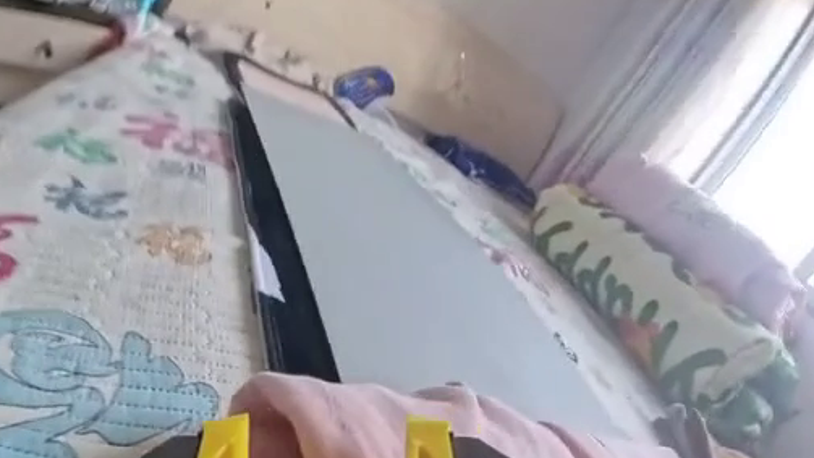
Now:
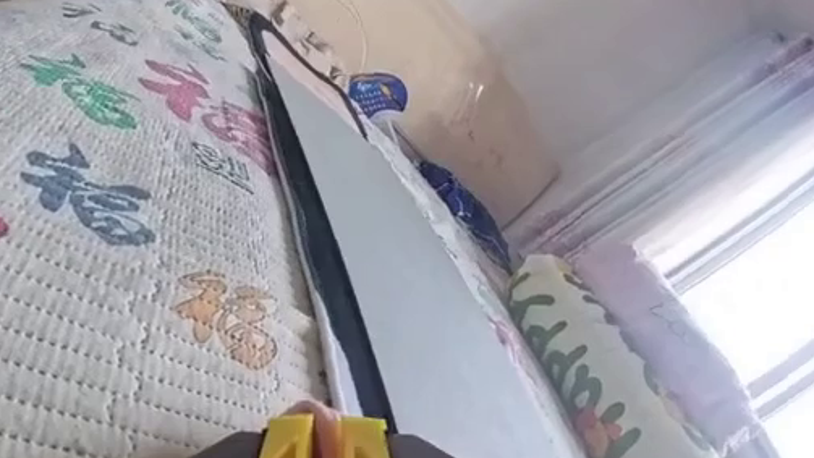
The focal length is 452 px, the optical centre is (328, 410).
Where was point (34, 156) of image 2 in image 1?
[50, 187]
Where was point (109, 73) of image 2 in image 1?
[95, 132]
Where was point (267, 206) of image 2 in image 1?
[221, 187]
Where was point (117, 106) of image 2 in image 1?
[103, 151]
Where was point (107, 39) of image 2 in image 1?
[92, 111]
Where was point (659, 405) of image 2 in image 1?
[692, 293]
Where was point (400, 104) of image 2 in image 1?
[388, 89]
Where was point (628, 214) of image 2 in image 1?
[636, 126]
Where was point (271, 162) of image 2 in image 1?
[231, 162]
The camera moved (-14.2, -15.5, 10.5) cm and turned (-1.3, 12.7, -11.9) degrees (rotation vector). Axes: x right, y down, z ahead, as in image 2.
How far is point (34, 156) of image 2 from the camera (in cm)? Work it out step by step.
Same point in image 1: (50, 187)
Lens distortion: too large to triangulate
Estimated depth ≈ 22.6 cm
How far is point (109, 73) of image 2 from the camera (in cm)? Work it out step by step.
Same point in image 1: (95, 132)
Lens distortion: too large to triangulate
Estimated depth ≈ 36.3 cm
